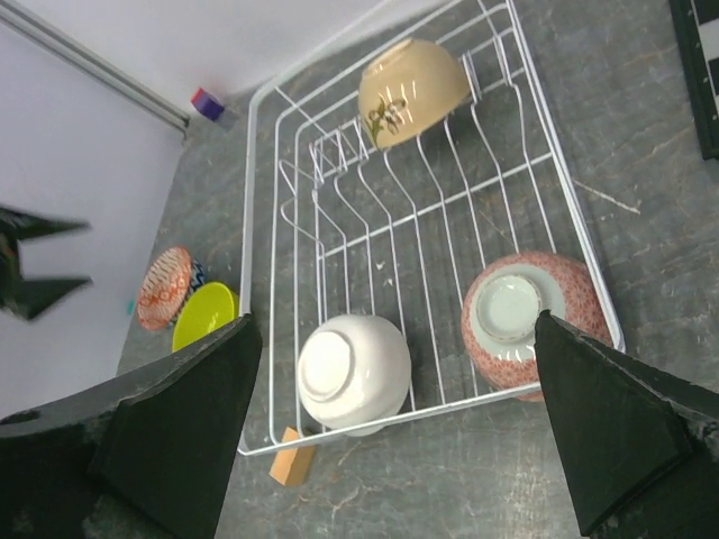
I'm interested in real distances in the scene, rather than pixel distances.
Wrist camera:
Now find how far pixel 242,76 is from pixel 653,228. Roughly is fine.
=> The estimated distance from pixel 242,76 to pixel 653,228 is 72 centimeters.
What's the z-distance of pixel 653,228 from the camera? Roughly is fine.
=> From the viewpoint of this photo, pixel 653,228 is 36 centimeters away.
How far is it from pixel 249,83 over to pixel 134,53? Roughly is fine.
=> Measured point to point, pixel 249,83 and pixel 134,53 are 19 centimeters apart.
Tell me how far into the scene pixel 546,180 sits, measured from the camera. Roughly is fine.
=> The camera is separated from pixel 546,180 by 43 centimeters.
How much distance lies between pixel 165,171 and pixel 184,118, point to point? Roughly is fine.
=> Pixel 165,171 and pixel 184,118 sit about 11 centimeters from each other.
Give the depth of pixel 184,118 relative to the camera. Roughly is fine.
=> The z-distance from the camera to pixel 184,118 is 99 centimeters.
